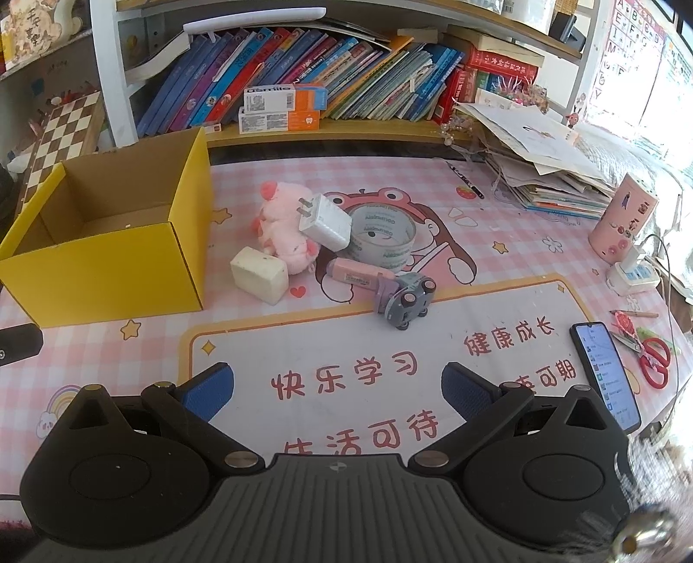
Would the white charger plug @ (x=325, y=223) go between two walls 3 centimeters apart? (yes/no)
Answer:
no
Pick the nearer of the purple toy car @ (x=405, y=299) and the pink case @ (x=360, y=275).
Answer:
the purple toy car
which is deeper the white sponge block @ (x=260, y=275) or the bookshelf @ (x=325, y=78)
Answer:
the bookshelf
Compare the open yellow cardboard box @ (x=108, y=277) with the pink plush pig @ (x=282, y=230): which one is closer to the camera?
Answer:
the open yellow cardboard box
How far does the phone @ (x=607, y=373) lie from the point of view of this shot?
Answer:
about 28.0 centimeters
